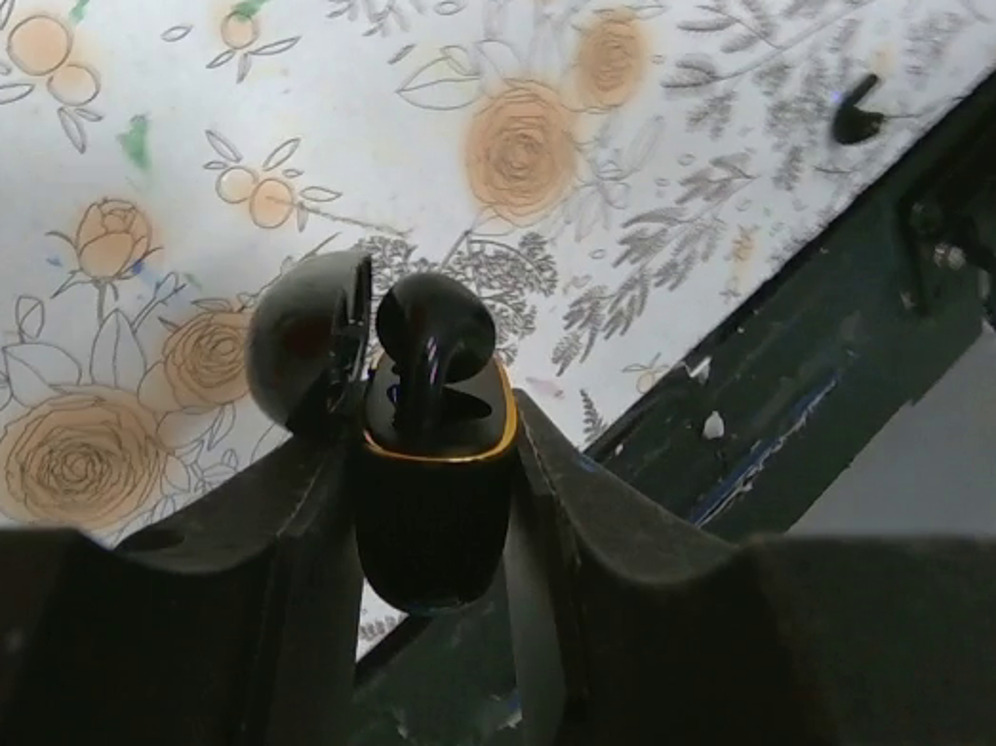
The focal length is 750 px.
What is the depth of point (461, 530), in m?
0.11
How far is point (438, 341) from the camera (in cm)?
10.5
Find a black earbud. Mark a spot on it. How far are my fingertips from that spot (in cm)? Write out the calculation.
Where the fingertips would meet: at (435, 401), depth ≈ 14.9 cm
Black earbud: at (857, 124), depth ≈ 29.1 cm
Ahead = object depth − fingertip depth = 29.1 − 14.9 = 14.2 cm
Right of the fingertips ≈ 16.5 cm
Down from the fingertips ≈ -9.1 cm
Straight-line distance = √(ahead² + right² + down²) = √(14.2² + 16.5² + (-9.1)²) = 23.6 cm
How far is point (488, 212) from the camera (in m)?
0.22
